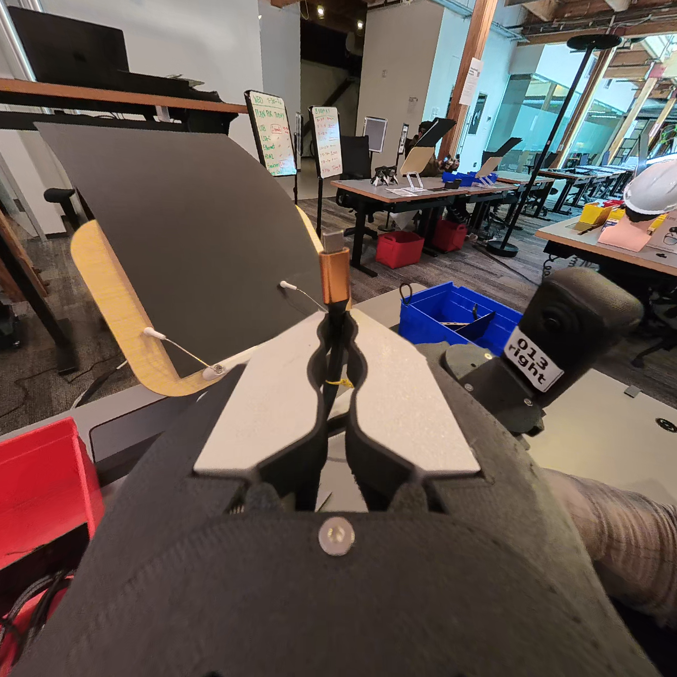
Question: How far off is the spot at pixel (463, 202) from whoever took this picture?
Answer: about 3.21m

Question: Does the red bin at (40, 487) or the blue bin at (450, 311) sit farther from the camera?
Answer: the blue bin

Question: Report the point-to-point distance between the red bin at (40, 487) and the blue bin at (450, 311).
Answer: about 0.89m

Question: Which is the more faraway one, the spot at pixel (333, 482) or the spot at pixel (48, 263)?
Answer: the spot at pixel (48, 263)

Question: Which is the far one, the spot at pixel (34, 375) or the spot at pixel (675, 559)?
Answer: the spot at pixel (34, 375)

